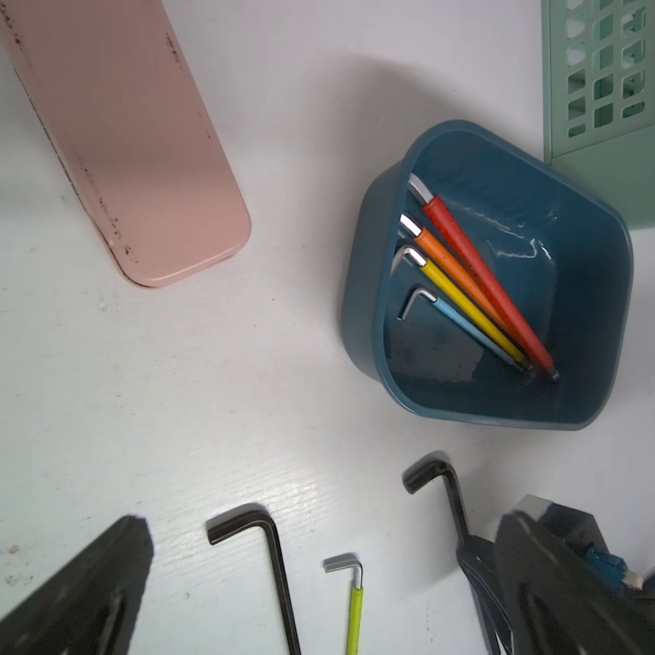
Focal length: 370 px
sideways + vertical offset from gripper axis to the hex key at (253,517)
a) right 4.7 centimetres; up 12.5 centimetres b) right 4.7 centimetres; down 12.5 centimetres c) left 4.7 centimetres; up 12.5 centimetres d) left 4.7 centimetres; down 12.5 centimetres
d)
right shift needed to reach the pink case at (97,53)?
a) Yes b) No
b)
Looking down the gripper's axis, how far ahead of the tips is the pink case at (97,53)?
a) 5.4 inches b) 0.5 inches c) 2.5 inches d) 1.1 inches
a)
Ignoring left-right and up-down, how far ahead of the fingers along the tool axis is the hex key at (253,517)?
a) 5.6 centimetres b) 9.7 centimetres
b)
